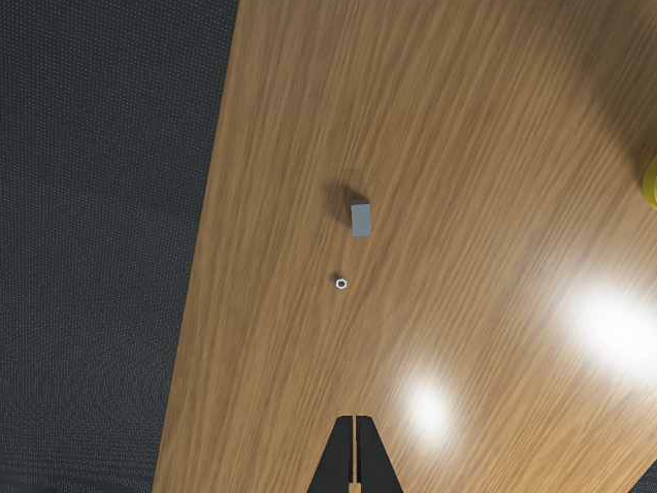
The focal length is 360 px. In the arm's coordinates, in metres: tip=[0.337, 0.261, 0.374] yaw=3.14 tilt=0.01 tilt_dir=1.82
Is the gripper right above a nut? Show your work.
Nut: pixel (341, 286)
Going straight down, the gripper lands at: (352, 209)
Gap right in the picture ≈ -0.014 m
Gap up in the picture ≈ -0.104 m
Picture right, in the arm's axes = (cos(yaw), sin(yaw)) = (cos(3.14), sin(3.14)) = (-1.000, 0.002)
Picture up, in the arm's axes = (-sin(yaw), cos(yaw)) = (-0.002, -1.000)
Move = gap right * picture right + gap up * picture up = -0.014 * (-1.000, 0.002) + (-0.104) * (-0.002, -1.000) = (0.014, 0.104) m
Target = tip + move = (0.337, 0.261) + (0.014, 0.104) = (0.351, 0.365) m
Length of the move = sqrt(0.014^2 + 0.104^2) = 0.105 m
Lined up (within 0.02 m)? 0.105 >= 0.02, so no
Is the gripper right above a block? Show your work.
Block: pixel (361, 218)
Going straight down, the gripper lands at: (352, 209)
Gap right in the picture ≈ 0.011 m
Gap up in the picture ≈ -0.009 m
Picture right, in the arm's axes = (cos(yaw), sin(yaw)) = (cos(3.14), sin(3.14)) = (-1.000, 0.002)
Picture up, in the arm's axes = (-sin(yaw), cos(yaw)) = (-0.002, -1.000)
Move = gap right * picture right + gap up * picture up = 0.011 * (-1.000, 0.002) + (-0.009) * (-0.002, -1.000) = (-0.011, 0.009) m
Target = tip + move = (0.337, 0.261) + (-0.011, 0.009) = (0.326, 0.270) m
Length of the move = sqrt((-0.011)^2 + 0.009^2) = 0.014 m
Lined up (within 0.02 m)? 0.014 < 0.02, so yes
